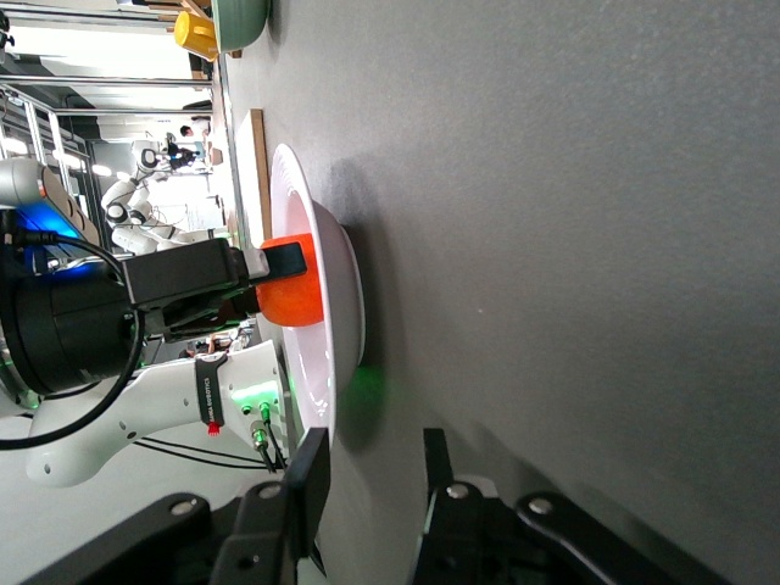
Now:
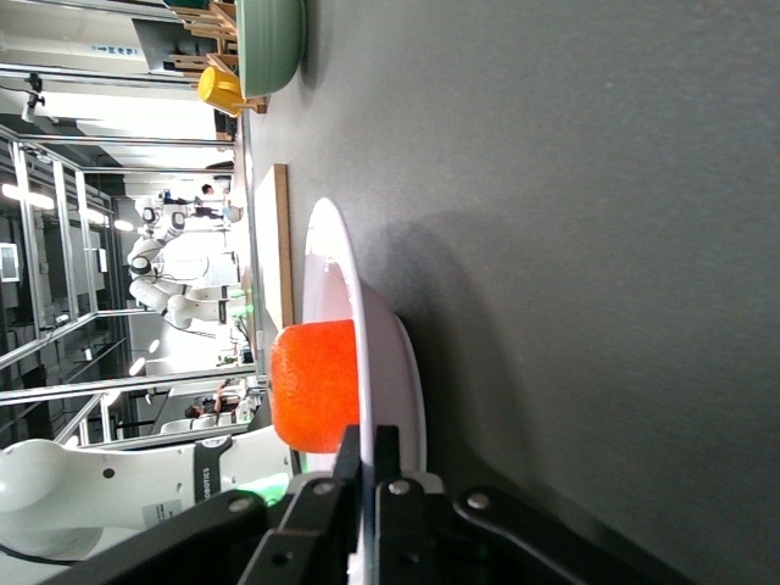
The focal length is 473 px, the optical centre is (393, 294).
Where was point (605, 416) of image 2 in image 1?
[418, 255]
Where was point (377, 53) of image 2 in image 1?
[319, 29]
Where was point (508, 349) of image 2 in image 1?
[387, 231]
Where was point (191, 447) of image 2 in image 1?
[192, 362]
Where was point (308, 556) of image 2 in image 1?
on the gripper
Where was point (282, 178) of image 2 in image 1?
[258, 122]
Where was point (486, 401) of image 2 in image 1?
[381, 266]
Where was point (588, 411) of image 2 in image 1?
[413, 255]
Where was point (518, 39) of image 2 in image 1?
[382, 45]
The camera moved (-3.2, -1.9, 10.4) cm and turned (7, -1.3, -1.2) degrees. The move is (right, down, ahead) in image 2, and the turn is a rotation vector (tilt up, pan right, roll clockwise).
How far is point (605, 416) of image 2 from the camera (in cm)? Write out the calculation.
Match in image 1: (418, 255)
Lens distortion: small
Corrected for the turn = (418, 255) rotated by (-7, 1.3, 1.2) degrees = (429, 314)
Disparity in x = 429 − 605 = -176 px
Pixels from centre = 429 − 393 = 36 px
Depth = (focal length × move right − pixels from centre × move ahead) / disparity = (473 × (-3.2) − 36 × 10.4) / (-176) = (-1513.6 − 374.4) / (-176) = -1888 / (-176) = 10.7 cm
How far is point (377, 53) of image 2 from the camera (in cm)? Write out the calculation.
Match in image 1: (319, 29)
Lens distortion: small
Corrected for the turn = (319, 29) rotated by (-7, 1.3, 1.2) degrees = (339, 100)
Disparity in y = 100 − 53 = 47 px
Pixels from centre = 100 − 294 = -194 px
Depth = (focal length × move down − pixels from centre × move ahead) / disparity = (473 × (-1.9) − (-194) × 10.4) / 47 = (-898.7 − (-2017.6)) / 47 = 1118.9 / 47 = 23.8 cm
